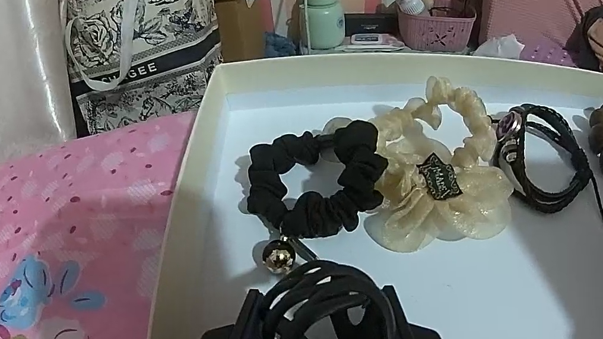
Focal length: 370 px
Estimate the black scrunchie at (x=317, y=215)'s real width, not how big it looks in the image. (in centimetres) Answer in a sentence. The estimated width of the black scrunchie at (x=317, y=215) is 6.0 cm.
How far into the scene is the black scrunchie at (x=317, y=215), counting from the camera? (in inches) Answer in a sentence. The range from the camera to the black scrunchie at (x=317, y=215) is 5.7 in.
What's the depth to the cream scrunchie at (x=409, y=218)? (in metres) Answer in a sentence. The depth of the cream scrunchie at (x=409, y=218) is 0.147 m.
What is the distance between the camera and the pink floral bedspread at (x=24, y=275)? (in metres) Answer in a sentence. The camera sees the pink floral bedspread at (x=24, y=275) at a depth of 0.131 m.
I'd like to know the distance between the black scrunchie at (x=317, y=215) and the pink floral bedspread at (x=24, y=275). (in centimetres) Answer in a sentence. The real-world distance between the black scrunchie at (x=317, y=215) and the pink floral bedspread at (x=24, y=275) is approximately 14.4 cm.
